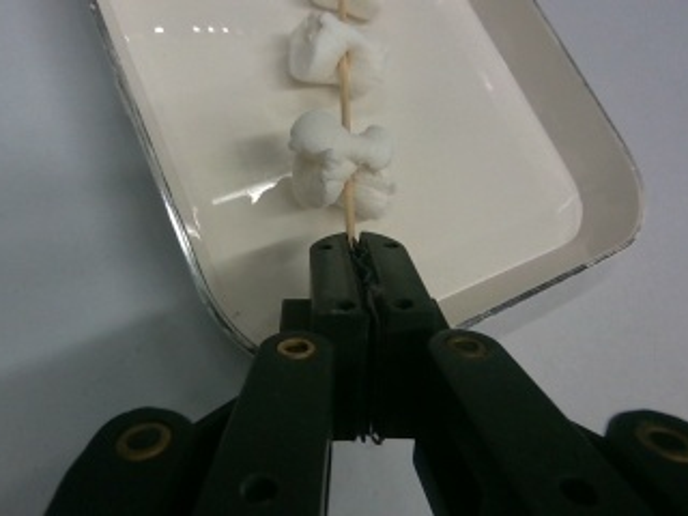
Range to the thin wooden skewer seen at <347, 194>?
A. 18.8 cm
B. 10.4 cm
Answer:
B
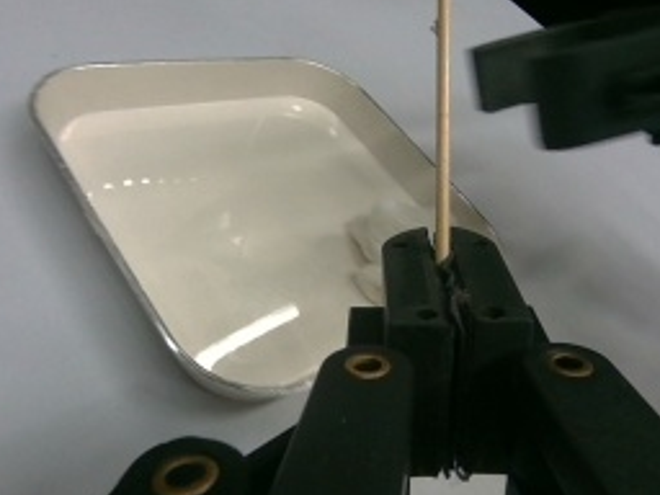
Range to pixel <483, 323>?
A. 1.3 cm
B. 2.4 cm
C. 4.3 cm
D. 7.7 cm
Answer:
D
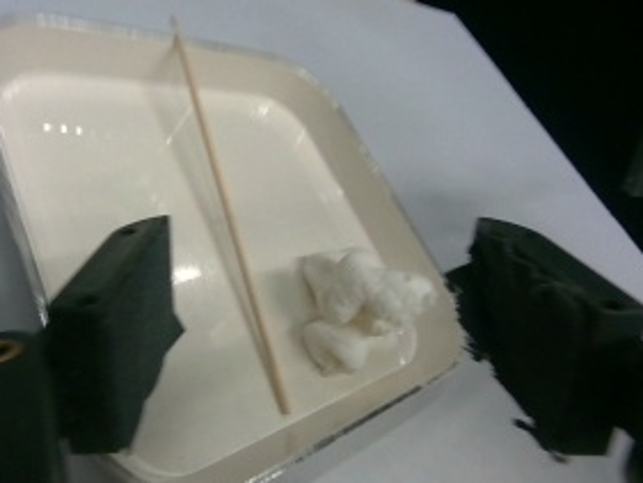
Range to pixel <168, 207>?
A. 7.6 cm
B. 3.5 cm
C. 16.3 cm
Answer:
C
